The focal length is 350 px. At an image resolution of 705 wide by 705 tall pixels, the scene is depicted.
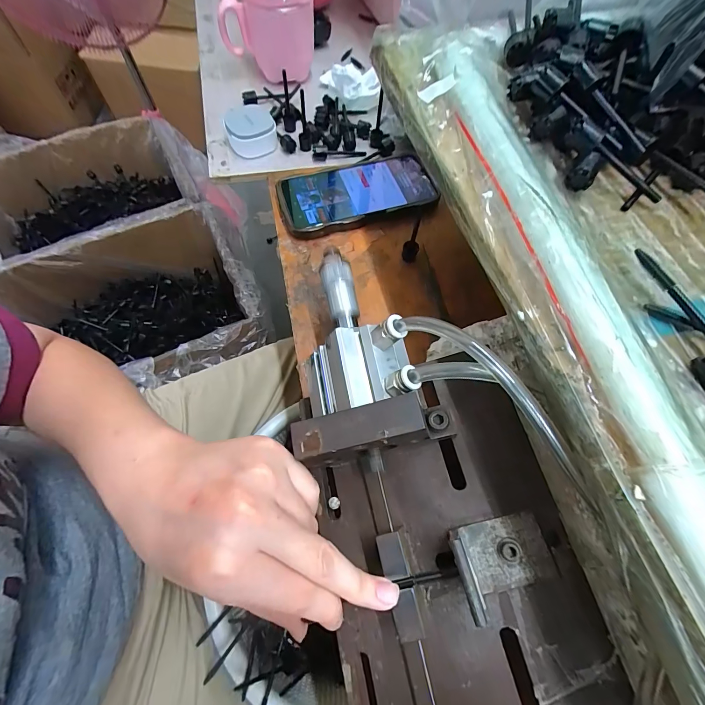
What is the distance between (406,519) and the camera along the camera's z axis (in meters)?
0.223

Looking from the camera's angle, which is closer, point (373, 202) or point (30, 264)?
point (373, 202)

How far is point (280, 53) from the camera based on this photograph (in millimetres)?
498

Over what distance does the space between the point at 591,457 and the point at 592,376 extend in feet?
0.111

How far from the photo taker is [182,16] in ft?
2.896

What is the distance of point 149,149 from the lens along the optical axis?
83.8 centimetres

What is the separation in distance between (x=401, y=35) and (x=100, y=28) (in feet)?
2.665

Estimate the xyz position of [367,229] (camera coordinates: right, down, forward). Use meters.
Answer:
(0.016, -0.129, 0.362)

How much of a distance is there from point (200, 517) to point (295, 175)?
0.359m

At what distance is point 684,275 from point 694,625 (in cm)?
16.0

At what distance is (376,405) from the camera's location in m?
0.182

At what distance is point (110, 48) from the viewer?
0.750 metres

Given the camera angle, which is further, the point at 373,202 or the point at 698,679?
the point at 373,202

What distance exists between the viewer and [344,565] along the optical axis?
17.1cm

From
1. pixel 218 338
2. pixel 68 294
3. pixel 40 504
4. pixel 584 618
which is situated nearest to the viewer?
pixel 584 618

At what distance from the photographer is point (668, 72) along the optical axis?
0.637 feet

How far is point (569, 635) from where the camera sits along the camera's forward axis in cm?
18.3

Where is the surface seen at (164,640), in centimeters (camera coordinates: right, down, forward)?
(-18.2, 28.0, 33.6)

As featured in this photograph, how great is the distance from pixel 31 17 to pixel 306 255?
908 mm

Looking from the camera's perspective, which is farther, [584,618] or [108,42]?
[108,42]

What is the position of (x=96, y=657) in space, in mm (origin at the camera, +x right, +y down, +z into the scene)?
(-200, 238, 271)

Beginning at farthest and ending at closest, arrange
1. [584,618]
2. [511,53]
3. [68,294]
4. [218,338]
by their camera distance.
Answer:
[68,294]
[218,338]
[511,53]
[584,618]

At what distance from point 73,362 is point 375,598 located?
277mm
